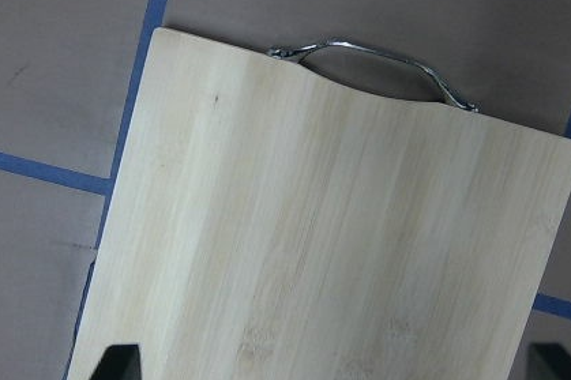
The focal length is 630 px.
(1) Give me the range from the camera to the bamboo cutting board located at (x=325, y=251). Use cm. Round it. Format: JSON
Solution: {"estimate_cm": 35}
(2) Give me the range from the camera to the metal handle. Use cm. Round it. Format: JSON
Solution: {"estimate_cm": 34}
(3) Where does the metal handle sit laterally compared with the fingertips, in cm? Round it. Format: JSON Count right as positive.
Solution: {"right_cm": 8}
